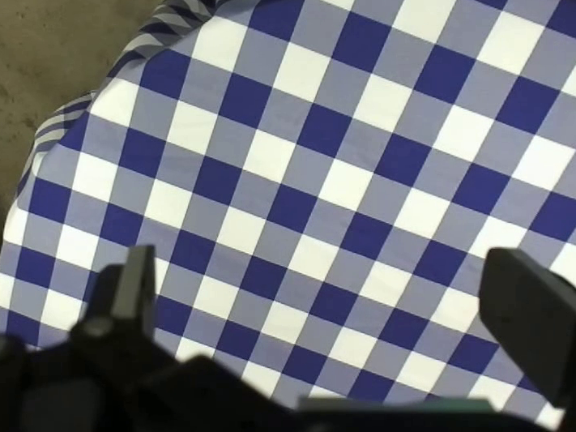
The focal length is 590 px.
What's the depth of the spot at (338, 34) in this frame?
A. 25 centimetres
B. 12 centimetres
C. 116 centimetres
D. 54 centimetres
=> D.
What's the depth of the spot at (506, 160) in this frame?
A. 270 centimetres
B. 127 centimetres
C. 60 centimetres
=> C.
What's the depth of the spot at (211, 228) in this frame?
A. 62 centimetres
B. 39 centimetres
=> A.
What's the depth of the spot at (411, 93) in this frame?
A. 112 centimetres
B. 57 centimetres
=> B.
